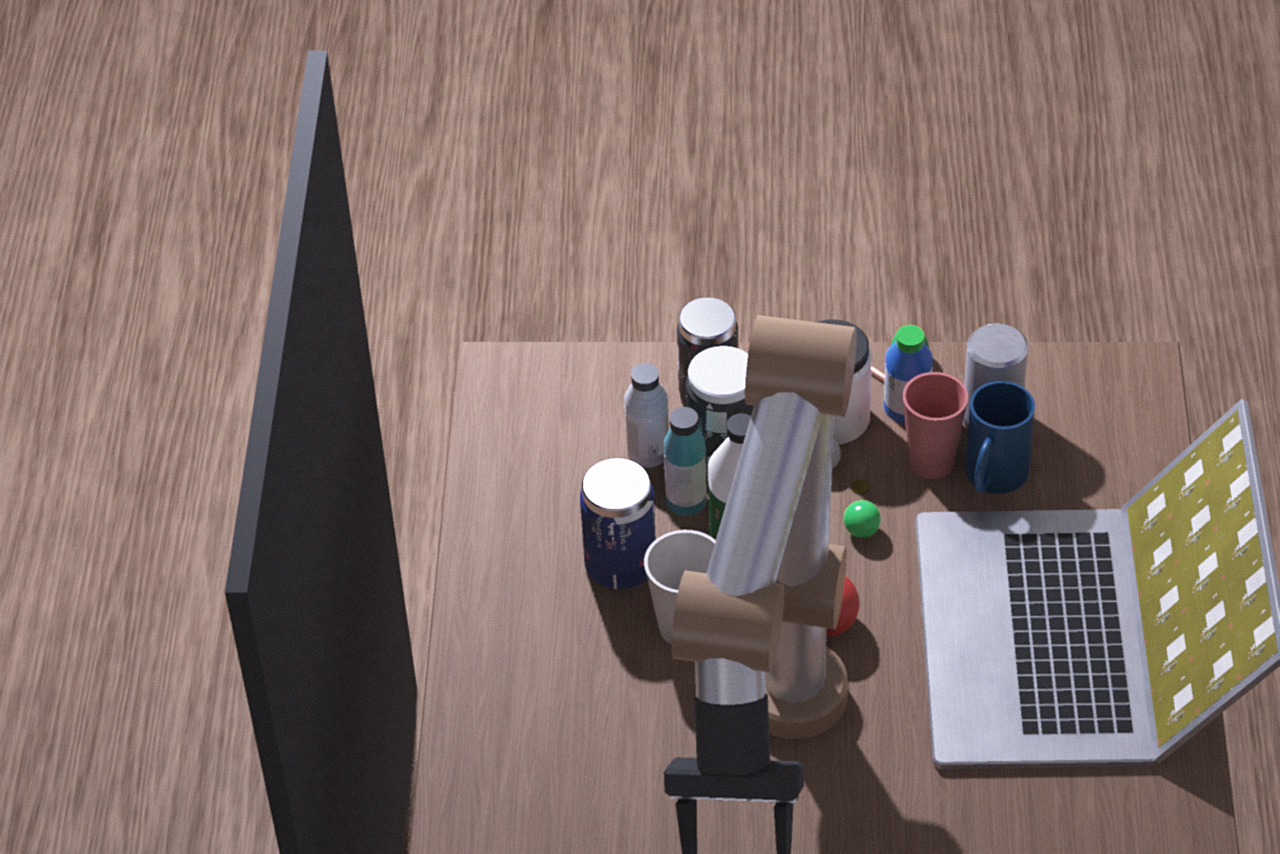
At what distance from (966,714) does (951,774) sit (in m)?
0.069

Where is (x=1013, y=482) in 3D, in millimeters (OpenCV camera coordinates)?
(404, 60, 3344)

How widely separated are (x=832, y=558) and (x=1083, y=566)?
386mm

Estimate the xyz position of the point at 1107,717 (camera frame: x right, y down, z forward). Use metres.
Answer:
(0.474, 0.295, 3.134)

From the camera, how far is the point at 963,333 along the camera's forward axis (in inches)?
175.06

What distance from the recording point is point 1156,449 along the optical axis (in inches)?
133.41

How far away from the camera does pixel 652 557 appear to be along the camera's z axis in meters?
3.185

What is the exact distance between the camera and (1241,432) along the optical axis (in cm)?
316.7

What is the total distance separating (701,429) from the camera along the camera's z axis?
3317mm

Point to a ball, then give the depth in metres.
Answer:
[862, 519], 3.290 metres

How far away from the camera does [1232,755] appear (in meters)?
3.938

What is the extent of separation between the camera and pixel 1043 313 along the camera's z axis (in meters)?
4.468

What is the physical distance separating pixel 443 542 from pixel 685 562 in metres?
0.284

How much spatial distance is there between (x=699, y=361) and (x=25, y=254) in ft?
5.413

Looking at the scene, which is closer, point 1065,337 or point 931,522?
point 931,522

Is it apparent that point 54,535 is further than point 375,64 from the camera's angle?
No

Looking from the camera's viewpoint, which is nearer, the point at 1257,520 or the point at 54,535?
the point at 1257,520

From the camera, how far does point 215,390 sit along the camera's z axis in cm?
441.9
